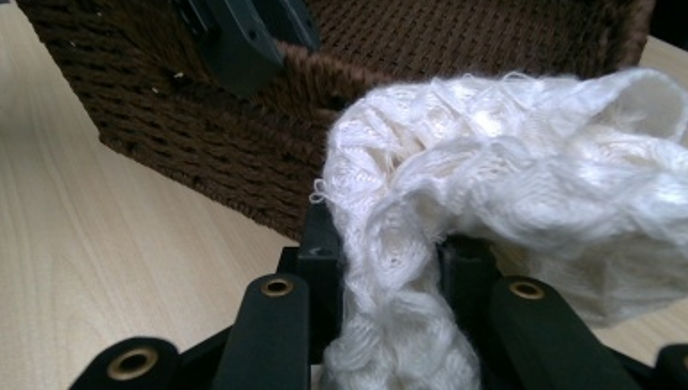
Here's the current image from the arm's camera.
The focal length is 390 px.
Need depth of the bunched white knitted cloth at (x=519, y=186) from the camera. In centimetres, please. Reply in plain English.
The bunched white knitted cloth at (x=519, y=186) lies at roughly 7 centimetres from the camera.
Which object, the dark brown woven rectangular basket at (x=233, y=152) or the spot at pixel (x=369, y=244), has more distance to the camera? Reply in plain English.
Measured from the camera, the farther of the dark brown woven rectangular basket at (x=233, y=152) and the spot at pixel (x=369, y=244) is the dark brown woven rectangular basket at (x=233, y=152).
Give me the range from the camera to the pale wooden table at (x=77, y=278). In centimetres, please. Reply in plain English.
From the lens, the pale wooden table at (x=77, y=278) is about 20 centimetres away.
